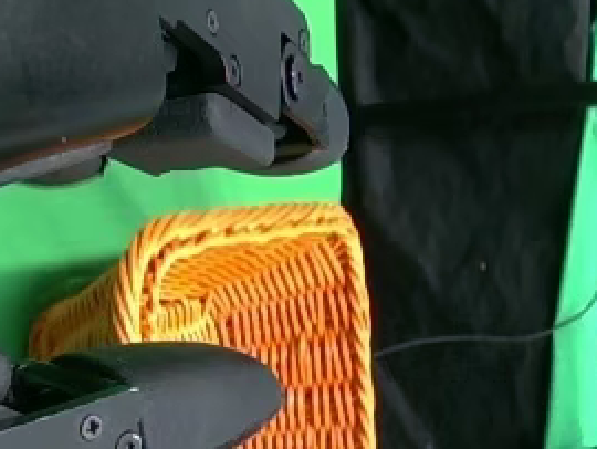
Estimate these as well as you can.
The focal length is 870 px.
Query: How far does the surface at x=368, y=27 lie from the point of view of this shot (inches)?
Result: 38.8 inches from the camera.
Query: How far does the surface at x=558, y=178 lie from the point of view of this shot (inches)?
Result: 36.4 inches from the camera.
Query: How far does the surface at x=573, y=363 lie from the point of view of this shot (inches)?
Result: 37.1 inches from the camera.
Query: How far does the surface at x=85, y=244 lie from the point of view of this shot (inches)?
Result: 15.1 inches from the camera.
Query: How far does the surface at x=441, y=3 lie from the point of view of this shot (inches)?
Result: 37.6 inches from the camera.
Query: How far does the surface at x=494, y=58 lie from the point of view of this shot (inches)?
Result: 37.0 inches from the camera.
